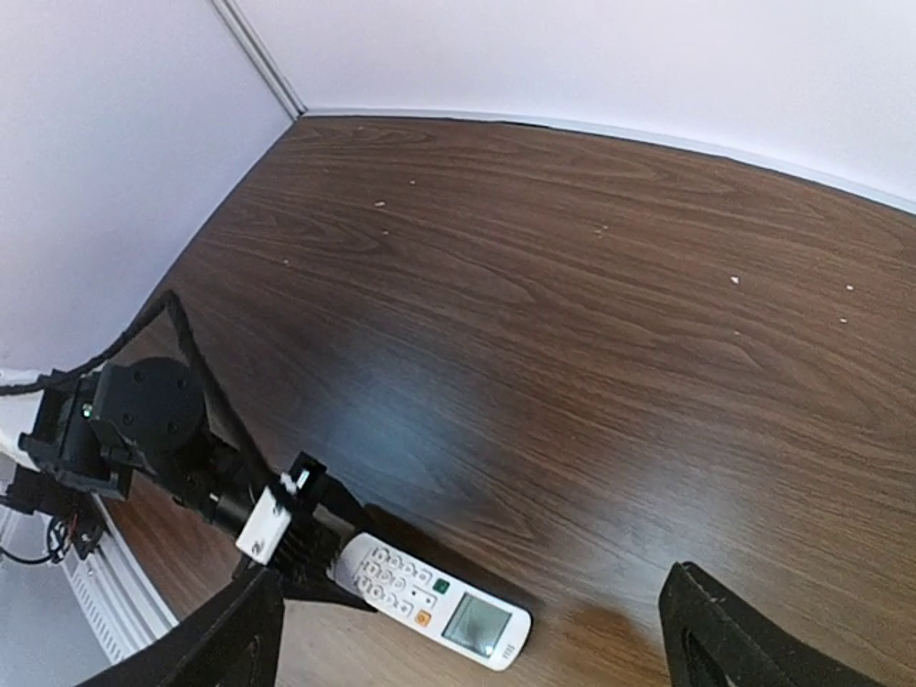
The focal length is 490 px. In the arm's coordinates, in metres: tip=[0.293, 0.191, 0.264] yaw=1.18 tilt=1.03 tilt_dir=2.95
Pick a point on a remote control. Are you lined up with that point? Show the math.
Remote control: pixel (431, 593)
Going straight down, the gripper lands at: (585, 611)
Gap right in the image ≈ -0.101 m
Gap up in the image ≈ 0.018 m
Image right, in the arm's axes = (cos(yaw), sin(yaw)) = (cos(1.18), sin(1.18)) = (0.381, 0.925)
Image up, in the arm's axes = (-sin(yaw), cos(yaw)) = (-0.925, 0.381)
Move = gap right · image right + gap up · image up = -0.101 · (0.381, 0.925) + 0.018 · (-0.925, 0.381) = (-0.055, -0.087) m
Goal = tip + move = (0.293, 0.191) + (-0.055, -0.087) = (0.238, 0.104) m
Distance to move = √((-0.055)² + (-0.087)²) = 0.103 m
Lined up (within 0.02 m)? 0.103 ≥ 0.02, so no
